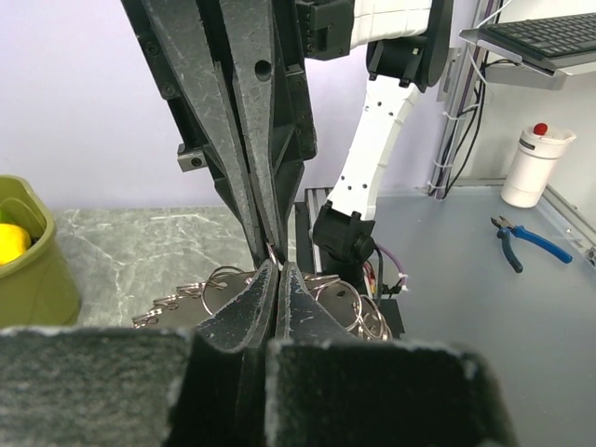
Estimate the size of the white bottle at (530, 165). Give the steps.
Physical span ≈ 17.2 cm
Edges: (508, 203), (553, 128)
Span in pixels = sqrt((553 - 508)^2 + (203 - 128)^2) = 87 px
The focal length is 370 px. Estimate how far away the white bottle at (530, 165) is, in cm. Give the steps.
Depth = focal length * physical span / span in pixels = 370 * 17.2 / 87 = 73.1 cm
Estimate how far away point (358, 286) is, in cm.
59.9
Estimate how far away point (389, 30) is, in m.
0.373
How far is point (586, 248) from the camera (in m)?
0.691
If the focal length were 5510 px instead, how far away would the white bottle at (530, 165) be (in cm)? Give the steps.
Depth = focal length * physical span / span in pixels = 5510 * 17.2 / 87 = 1089.3 cm
